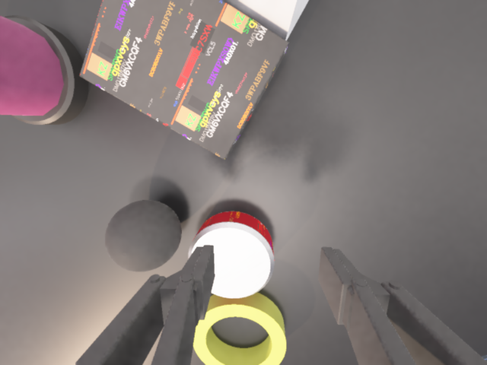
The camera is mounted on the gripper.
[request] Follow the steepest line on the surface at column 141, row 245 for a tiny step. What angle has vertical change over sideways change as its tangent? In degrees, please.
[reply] 25°
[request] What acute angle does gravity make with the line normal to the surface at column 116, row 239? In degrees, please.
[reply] 25°
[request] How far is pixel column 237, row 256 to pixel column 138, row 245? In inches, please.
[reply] 3.4 in
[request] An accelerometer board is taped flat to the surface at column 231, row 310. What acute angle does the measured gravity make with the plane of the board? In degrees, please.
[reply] 90°
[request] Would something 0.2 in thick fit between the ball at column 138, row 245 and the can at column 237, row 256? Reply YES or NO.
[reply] YES
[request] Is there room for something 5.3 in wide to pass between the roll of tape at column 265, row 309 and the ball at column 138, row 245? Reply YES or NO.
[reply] NO
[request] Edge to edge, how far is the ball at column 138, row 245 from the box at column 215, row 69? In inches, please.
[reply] 2.7 in
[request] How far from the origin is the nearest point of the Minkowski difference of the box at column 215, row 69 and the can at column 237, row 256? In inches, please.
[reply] 2.3 in
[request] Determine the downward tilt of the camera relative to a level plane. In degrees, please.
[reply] 74°
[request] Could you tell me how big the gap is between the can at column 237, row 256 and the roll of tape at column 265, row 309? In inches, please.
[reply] 0.6 in
